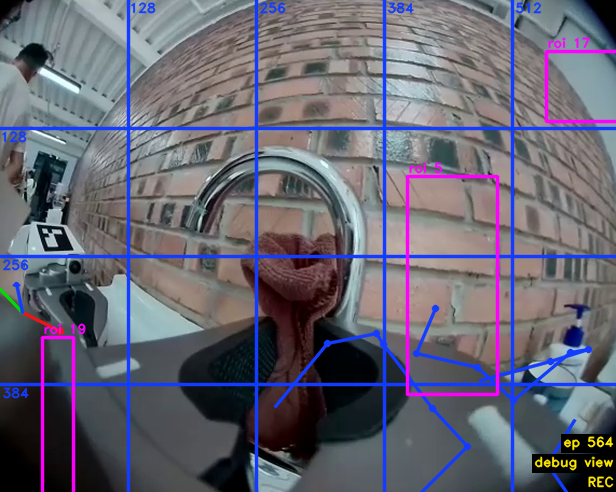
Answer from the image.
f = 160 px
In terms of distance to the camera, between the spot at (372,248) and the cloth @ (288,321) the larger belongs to the spot at (372,248).
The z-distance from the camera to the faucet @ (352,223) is 10.2 cm.
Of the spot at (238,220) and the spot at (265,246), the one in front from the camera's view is the spot at (265,246).
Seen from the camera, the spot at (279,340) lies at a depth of 9.7 cm.
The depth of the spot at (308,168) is 10.7 cm.
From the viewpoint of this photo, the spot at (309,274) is 8.3 cm away.
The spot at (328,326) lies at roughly 8.8 cm from the camera.
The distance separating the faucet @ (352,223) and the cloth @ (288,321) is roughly 7.5 cm.
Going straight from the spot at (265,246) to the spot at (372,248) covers 12.3 cm.
